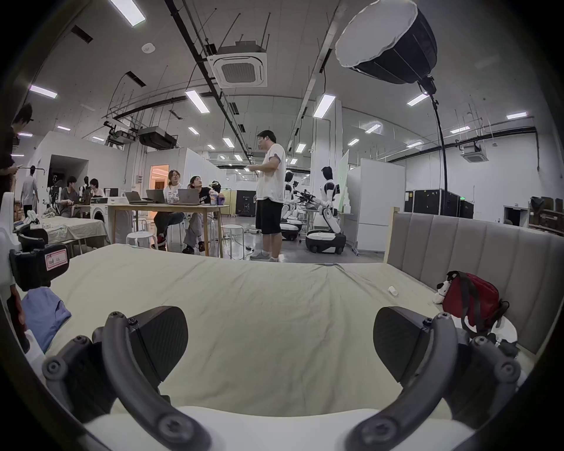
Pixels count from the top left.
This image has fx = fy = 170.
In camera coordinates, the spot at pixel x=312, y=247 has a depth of 2.862 m.
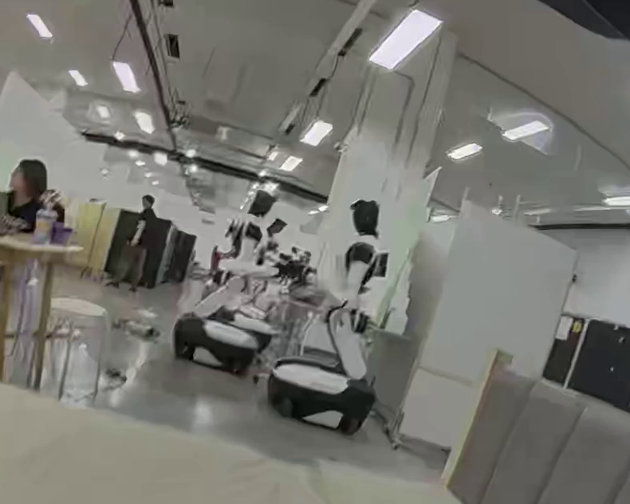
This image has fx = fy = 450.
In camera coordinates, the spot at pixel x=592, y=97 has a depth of 5.812 m.
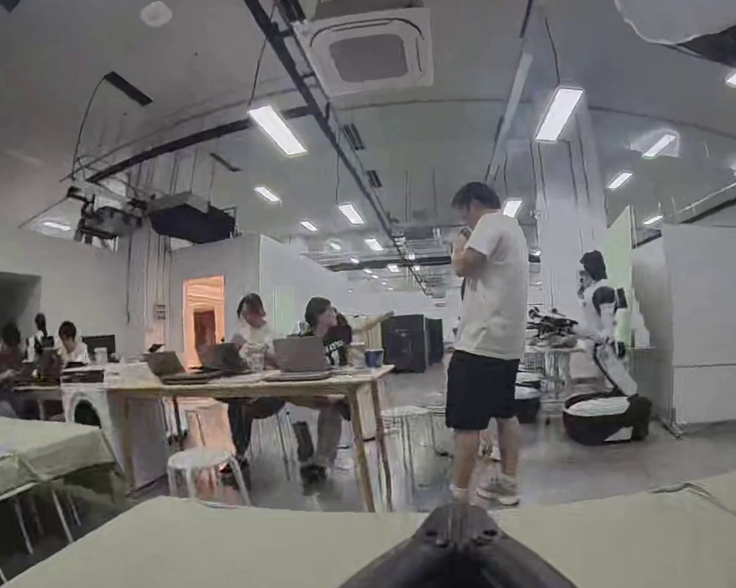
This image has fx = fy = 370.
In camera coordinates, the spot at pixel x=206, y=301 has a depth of 7.480 m.
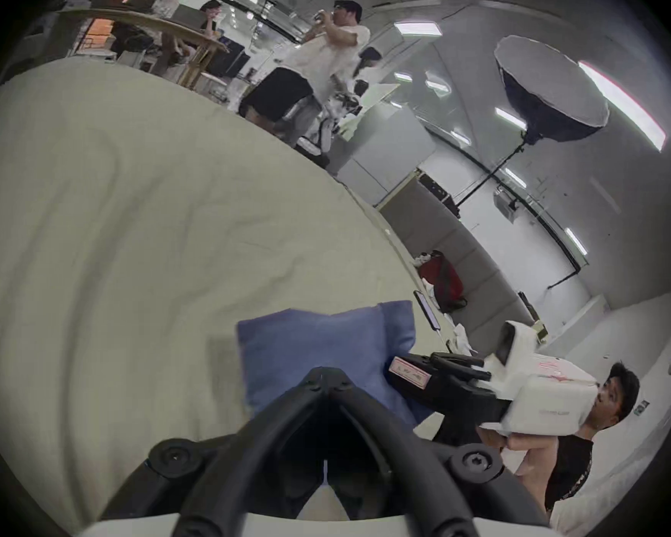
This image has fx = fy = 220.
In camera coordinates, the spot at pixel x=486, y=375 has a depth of 0.147 m.
